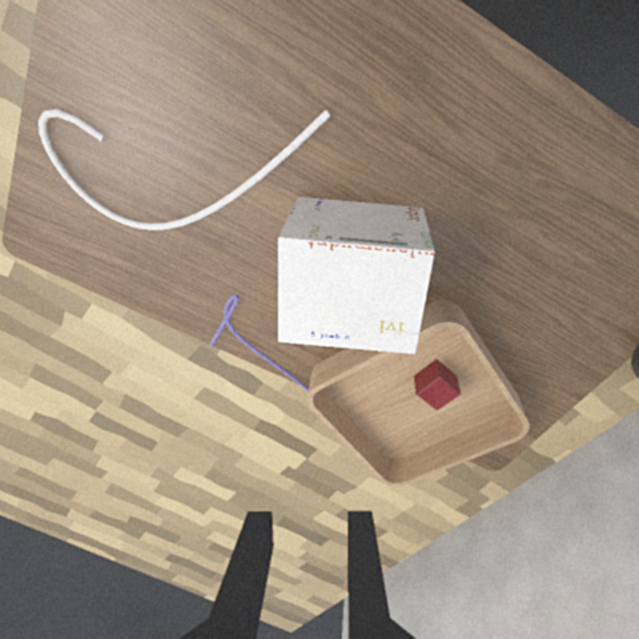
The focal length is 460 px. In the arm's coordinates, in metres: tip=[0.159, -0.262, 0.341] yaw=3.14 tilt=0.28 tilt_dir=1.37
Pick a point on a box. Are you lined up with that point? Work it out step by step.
Box: pixel (353, 274)
Going straight down, the gripper lands at: (352, 199)
Offset right in the picture: about 0.006 m
Offset up in the picture: about -0.027 m
Picture right, in the arm's axes = (cos(yaw), sin(yaw)) = (cos(3.14), sin(3.14)) = (-1.000, 0.002)
Picture up, in the arm's axes = (-sin(yaw), cos(yaw)) = (-0.002, -1.000)
Move = offset right * picture right + offset up * picture up = 0.006 * (-1.000, 0.002) + (-0.027) * (-0.002, -1.000) = (-0.006, 0.027) m
New position = tip + move = (0.159, -0.262) + (-0.006, 0.027) = (0.153, -0.235) m
Length of the move = sqrt((-0.006)^2 + 0.027^2) = 0.028 m
Lined up (within 0.02 m)? 0.028 >= 0.02, so no
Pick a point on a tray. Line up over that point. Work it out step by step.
Tray: pixel (402, 420)
Going straight down, the gripper lands at: (352, 199)
Offset right in the picture: about 0.065 m
Offset up in the picture: about -0.271 m
Picture right, in the arm's axes = (cos(yaw), sin(yaw)) = (cos(3.14), sin(3.14)) = (-1.000, 0.002)
Picture up, in the arm's axes = (-sin(yaw), cos(yaw)) = (-0.002, -1.000)
Move = offset right * picture right + offset up * picture up = 0.065 * (-1.000, 0.002) + (-0.271) * (-0.002, -1.000) = (-0.064, 0.271) m
New position = tip + move = (0.159, -0.262) + (-0.064, 0.271) = (0.095, 0.009) m
Length of the move = sqrt((-0.064)^2 + 0.271^2) = 0.278 m
Already lined up (within 0.02 m)? 0.278 >= 0.02, so no
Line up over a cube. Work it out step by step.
Cube: pixel (437, 385)
Going straight down, the gripper lands at: (352, 199)
Offset right in the picture: about 0.093 m
Offset up in the picture: about -0.186 m
Picture right, in the arm's axes = (cos(yaw), sin(yaw)) = (cos(3.14), sin(3.14)) = (-1.000, 0.002)
Picture up, in the arm's axes = (-sin(yaw), cos(yaw)) = (-0.002, -1.000)
Move = offset right * picture right + offset up * picture up = 0.093 * (-1.000, 0.002) + (-0.186) * (-0.002, -1.000) = (-0.093, 0.186) m
New position = tip + move = (0.159, -0.262) + (-0.093, 0.186) = (0.066, -0.076) m
Length of the move = sqrt((-0.093)^2 + 0.186^2) = 0.208 m
Already lined up (within 0.02 m)? 0.208 >= 0.02, so no
